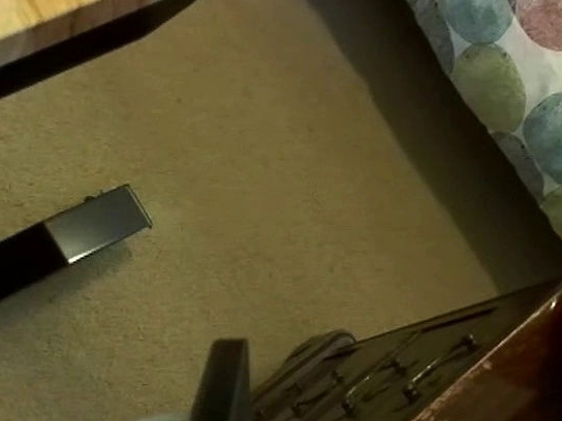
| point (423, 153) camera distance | 1.33 m |
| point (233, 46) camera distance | 1.30 m |
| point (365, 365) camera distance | 0.80 m |
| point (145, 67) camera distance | 1.25 m |
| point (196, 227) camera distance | 1.21 m |
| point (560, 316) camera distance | 0.47 m |
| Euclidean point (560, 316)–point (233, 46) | 0.93 m |
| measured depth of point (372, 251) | 1.26 m |
